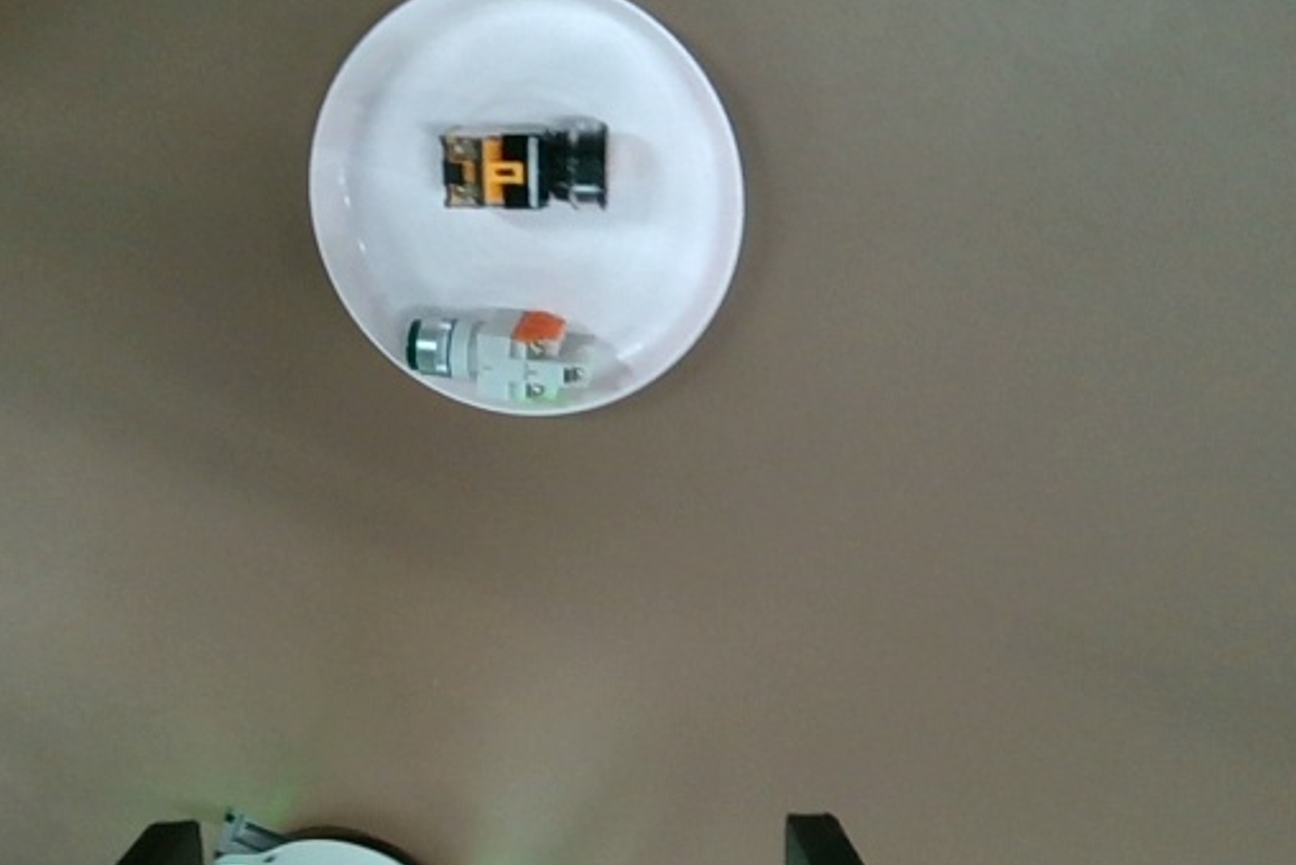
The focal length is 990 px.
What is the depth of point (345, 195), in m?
0.427
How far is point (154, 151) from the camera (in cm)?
44.4
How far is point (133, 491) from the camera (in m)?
0.531
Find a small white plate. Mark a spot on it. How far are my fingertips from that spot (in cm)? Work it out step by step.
Where the fingertips would meet: pixel (494, 835), depth ≈ 16.4 cm
Small white plate: pixel (506, 44), depth ≈ 39.2 cm
Forward = object depth − fingertip depth = 39.2 − 16.4 = 22.8 cm
Right of the fingertips ≈ -1.1 cm
Down from the fingertips ≈ -23.2 cm
Straight-line distance = √(forward² + right² + down²) = √(22.8² + (-1.1)² + (-23.2)²) = 32.5 cm
